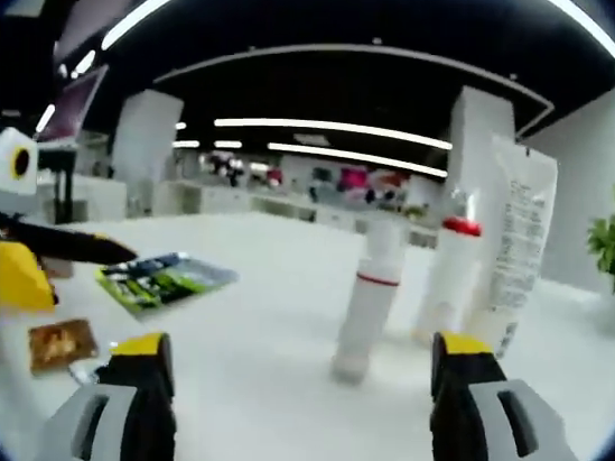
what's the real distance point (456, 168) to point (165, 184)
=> 148.1 inches
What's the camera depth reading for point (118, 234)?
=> 13.9 inches
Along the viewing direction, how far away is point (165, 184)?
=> 114.2 inches
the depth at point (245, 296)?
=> 10.3 inches
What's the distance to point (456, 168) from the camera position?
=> 89.6 inches
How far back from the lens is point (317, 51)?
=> 89.7 inches
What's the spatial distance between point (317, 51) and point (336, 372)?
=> 122.5 inches
